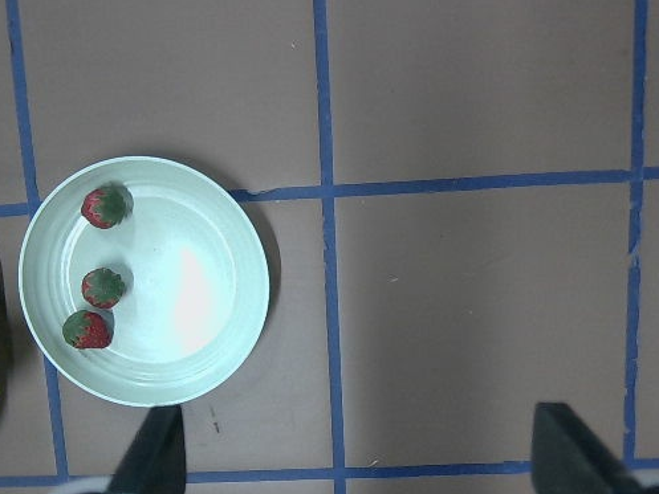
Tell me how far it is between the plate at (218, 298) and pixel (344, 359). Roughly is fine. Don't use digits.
Eleven centimetres.
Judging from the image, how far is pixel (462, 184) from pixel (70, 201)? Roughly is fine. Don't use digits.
Thirty-one centimetres.
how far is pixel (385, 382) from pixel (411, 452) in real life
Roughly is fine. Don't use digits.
Six centimetres.
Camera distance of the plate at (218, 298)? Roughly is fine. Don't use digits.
Fifty centimetres.
